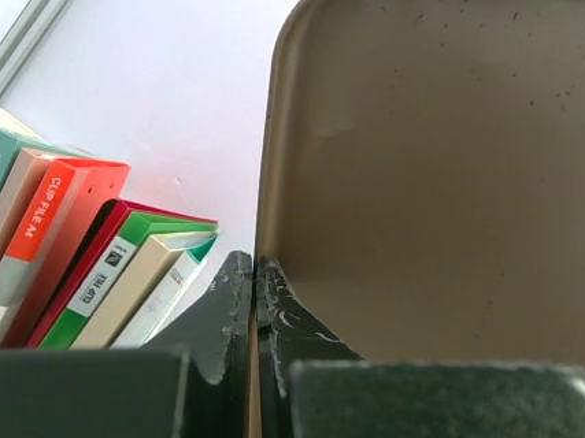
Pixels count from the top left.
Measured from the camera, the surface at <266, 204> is 0.130 meters away.
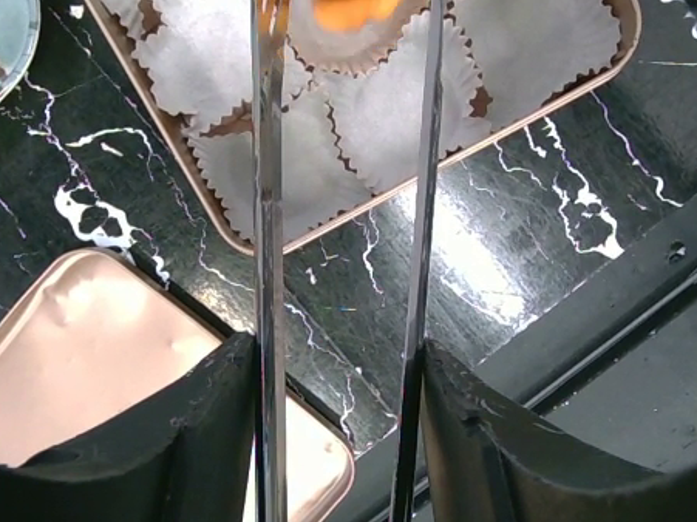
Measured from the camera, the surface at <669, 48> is 0.283 meters away.
